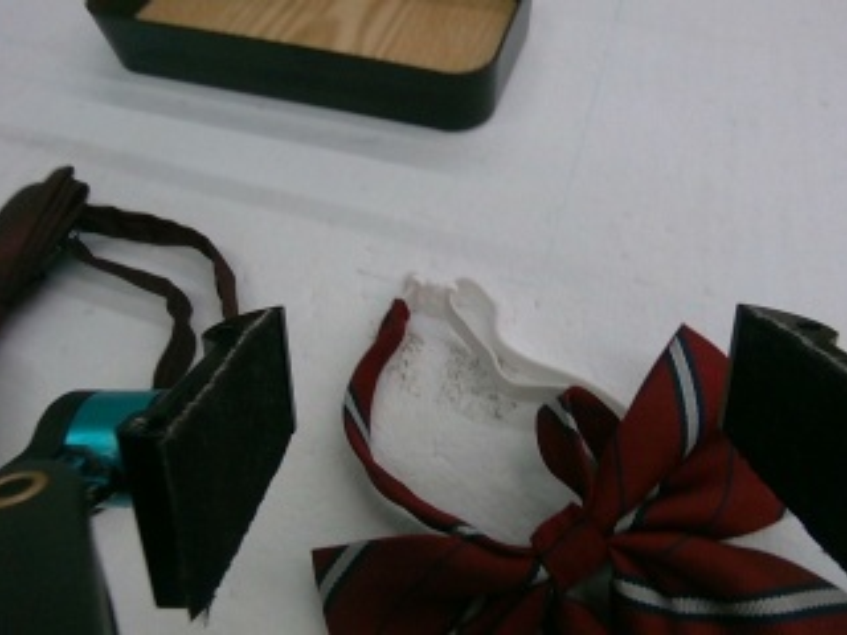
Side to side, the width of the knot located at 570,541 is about 1.6 centimeters.
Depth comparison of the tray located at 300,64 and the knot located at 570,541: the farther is the tray.
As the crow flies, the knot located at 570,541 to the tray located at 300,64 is 21.6 centimeters.
